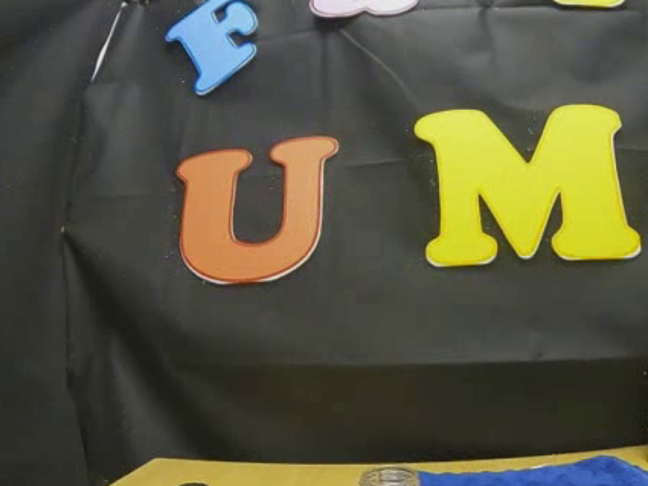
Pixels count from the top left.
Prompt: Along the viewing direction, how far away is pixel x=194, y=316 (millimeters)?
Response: 728 millimeters.

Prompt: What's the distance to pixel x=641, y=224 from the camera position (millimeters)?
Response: 610 millimeters.

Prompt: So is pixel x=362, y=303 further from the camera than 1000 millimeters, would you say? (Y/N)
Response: N.

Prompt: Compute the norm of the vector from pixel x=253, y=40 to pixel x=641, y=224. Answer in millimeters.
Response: 782 millimeters.

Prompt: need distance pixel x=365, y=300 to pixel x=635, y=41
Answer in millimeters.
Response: 724 millimeters.

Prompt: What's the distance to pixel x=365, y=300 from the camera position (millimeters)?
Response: 675 millimeters.

